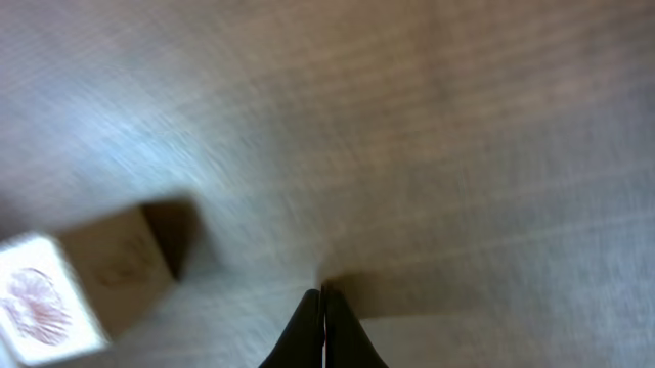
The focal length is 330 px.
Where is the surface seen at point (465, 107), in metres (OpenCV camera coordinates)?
(0.035, -0.019, 0.082)

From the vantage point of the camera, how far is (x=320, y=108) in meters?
0.09

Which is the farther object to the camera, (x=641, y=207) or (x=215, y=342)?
(x=215, y=342)

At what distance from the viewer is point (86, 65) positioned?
9.9cm

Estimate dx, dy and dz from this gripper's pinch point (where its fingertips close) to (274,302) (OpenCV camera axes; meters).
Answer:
(-0.015, 0.002, 0.008)

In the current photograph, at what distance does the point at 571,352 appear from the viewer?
3.51 inches

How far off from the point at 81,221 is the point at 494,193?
0.13 metres

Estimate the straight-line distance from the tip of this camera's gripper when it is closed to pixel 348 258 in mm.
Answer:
15

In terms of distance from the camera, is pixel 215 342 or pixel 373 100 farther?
pixel 215 342

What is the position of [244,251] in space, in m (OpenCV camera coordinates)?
(-0.024, 0.021, 0.101)

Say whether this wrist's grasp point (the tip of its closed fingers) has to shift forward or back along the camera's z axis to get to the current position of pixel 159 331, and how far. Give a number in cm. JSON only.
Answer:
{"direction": "forward", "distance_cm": 1.9}

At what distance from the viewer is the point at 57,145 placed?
10.6 cm

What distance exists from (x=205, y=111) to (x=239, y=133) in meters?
0.01

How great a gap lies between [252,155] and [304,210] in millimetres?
21

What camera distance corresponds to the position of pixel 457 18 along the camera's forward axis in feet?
0.26

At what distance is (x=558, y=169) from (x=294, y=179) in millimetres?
67

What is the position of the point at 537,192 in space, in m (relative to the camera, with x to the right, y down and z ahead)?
(0.054, 0.002, 0.083)

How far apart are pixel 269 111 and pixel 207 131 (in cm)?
2.0

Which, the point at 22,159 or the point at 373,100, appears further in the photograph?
the point at 22,159

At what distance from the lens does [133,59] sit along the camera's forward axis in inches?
3.76

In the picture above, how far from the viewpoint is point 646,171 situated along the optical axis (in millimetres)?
78

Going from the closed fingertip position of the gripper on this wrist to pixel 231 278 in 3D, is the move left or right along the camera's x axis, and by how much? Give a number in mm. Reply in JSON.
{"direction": "left", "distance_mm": 29}

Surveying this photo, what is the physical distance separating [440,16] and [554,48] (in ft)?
0.09

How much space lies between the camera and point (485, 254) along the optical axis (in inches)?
3.47

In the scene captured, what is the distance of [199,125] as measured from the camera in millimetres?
96
